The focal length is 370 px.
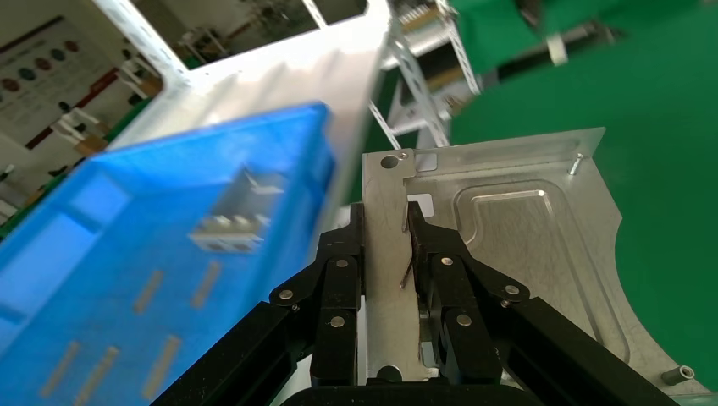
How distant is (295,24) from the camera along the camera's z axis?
184.72 inches

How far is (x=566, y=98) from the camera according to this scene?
688mm

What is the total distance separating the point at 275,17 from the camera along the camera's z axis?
4675 millimetres

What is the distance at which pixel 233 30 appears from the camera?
4.786 metres

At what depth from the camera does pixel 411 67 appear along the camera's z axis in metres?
1.030

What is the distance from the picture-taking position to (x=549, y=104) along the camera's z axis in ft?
2.299

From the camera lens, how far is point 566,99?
68.5 cm

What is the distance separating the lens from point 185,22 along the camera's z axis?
187.64 inches

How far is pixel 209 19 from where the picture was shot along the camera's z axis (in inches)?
186.74
